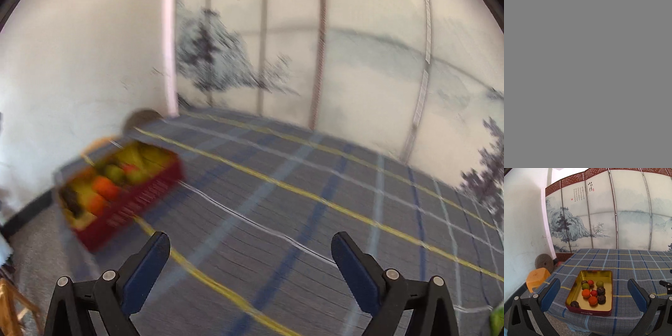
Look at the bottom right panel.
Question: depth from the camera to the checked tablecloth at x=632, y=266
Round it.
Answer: 48 centimetres

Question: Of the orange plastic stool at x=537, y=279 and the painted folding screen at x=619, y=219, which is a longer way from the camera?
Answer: the painted folding screen

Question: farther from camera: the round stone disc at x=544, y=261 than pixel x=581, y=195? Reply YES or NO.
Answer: YES

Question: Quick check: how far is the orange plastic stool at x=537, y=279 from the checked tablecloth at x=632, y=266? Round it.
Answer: 94 centimetres

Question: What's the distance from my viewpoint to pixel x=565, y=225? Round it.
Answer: 146 centimetres

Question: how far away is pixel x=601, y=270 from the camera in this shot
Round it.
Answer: 42 centimetres

